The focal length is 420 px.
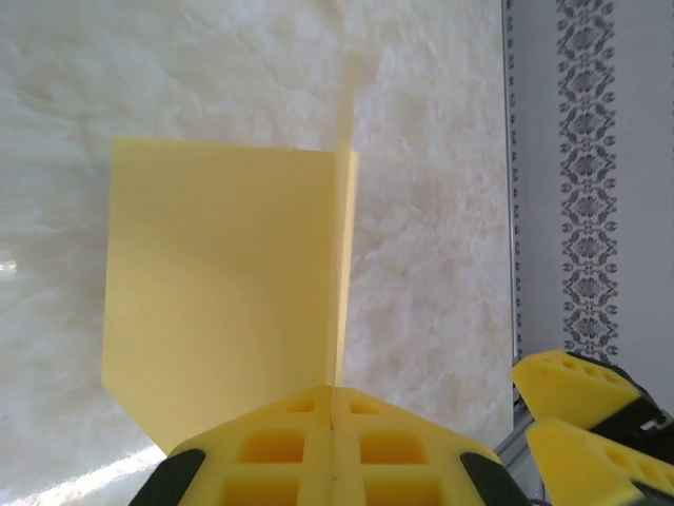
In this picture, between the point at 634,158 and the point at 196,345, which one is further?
the point at 634,158

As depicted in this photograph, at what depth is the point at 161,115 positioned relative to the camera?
0.234 metres

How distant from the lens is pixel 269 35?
0.285 m

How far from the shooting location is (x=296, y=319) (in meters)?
0.121

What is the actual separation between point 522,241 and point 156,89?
0.584 metres

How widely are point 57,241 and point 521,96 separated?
25.75 inches

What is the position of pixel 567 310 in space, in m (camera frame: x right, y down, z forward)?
(0.356, 0.081, 0.618)

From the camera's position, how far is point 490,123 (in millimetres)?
523

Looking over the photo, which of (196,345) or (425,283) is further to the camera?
(425,283)

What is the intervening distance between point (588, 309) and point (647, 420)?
449 mm

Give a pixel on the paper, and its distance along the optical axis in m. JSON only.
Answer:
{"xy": [222, 286], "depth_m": 0.136}

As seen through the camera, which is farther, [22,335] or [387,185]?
[387,185]

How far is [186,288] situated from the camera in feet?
0.478

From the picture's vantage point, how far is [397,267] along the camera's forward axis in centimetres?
39.1

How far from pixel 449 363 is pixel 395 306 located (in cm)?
12.3

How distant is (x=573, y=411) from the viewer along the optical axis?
0.218 m

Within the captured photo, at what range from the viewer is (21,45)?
188 millimetres

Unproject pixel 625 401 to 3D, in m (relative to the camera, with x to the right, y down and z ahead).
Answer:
(0.150, 0.074, 0.209)
